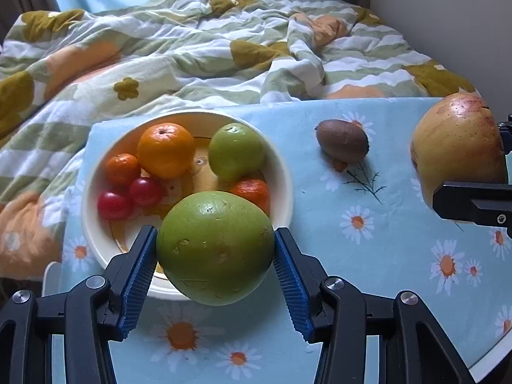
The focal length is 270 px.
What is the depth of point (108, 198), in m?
0.235
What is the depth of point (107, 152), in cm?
26.3
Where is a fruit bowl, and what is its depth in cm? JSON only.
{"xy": [109, 240], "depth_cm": 22.8}
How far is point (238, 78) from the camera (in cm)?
67.4
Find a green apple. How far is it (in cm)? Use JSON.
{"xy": [216, 240], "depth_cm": 9.3}
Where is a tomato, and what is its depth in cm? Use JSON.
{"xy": [147, 191], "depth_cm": 24.3}
